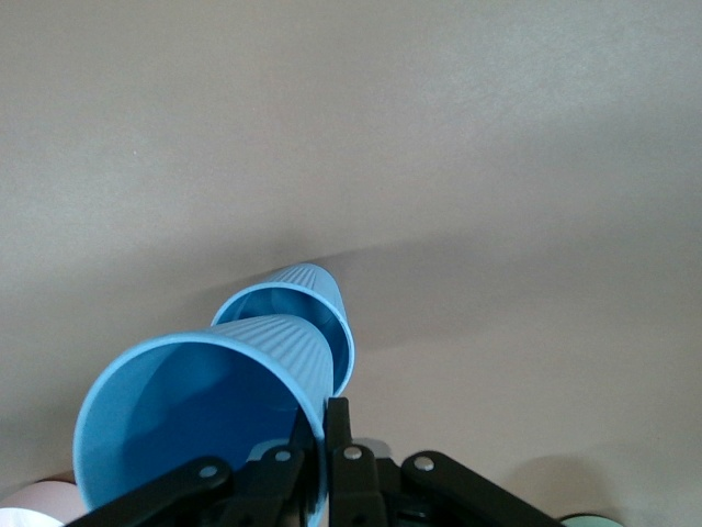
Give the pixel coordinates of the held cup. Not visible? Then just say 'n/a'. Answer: x=210, y=407
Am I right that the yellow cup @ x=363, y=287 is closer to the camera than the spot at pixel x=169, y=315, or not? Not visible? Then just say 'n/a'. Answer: n/a
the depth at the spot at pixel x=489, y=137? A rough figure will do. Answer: 30 cm
